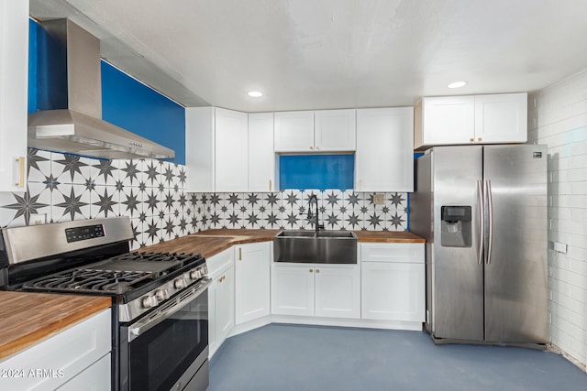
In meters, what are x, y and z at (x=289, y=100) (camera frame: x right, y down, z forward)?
(-0.04, -0.94, 2.71)

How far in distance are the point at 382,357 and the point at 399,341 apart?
1.13 feet

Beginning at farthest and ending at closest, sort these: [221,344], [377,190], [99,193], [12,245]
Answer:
[377,190]
[221,344]
[99,193]
[12,245]

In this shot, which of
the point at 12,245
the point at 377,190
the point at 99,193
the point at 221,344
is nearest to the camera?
the point at 12,245

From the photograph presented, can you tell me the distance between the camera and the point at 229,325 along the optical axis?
243 centimetres

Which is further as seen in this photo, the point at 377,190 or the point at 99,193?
the point at 377,190

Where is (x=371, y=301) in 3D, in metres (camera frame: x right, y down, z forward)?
(0.75, 1.03, 2.66)

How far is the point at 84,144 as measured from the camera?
1.40 metres

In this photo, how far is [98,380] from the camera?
108cm

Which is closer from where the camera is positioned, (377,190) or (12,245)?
(12,245)

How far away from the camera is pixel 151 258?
5.81ft

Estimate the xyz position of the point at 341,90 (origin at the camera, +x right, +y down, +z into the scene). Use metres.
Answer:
(0.43, -0.94, 2.44)

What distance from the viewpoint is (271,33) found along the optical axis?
62.0 inches

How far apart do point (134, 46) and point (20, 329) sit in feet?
5.24

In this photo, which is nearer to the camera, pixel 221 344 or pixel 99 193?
pixel 99 193

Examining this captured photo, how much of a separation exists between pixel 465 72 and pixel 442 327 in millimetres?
2105

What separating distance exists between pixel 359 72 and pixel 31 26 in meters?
1.97

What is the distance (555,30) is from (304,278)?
2.54 m

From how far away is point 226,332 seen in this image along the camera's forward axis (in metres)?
2.36

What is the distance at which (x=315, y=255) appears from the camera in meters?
2.66

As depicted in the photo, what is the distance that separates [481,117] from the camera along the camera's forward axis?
8.32 feet

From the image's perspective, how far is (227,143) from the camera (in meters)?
2.97

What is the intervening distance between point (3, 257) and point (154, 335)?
0.77 meters
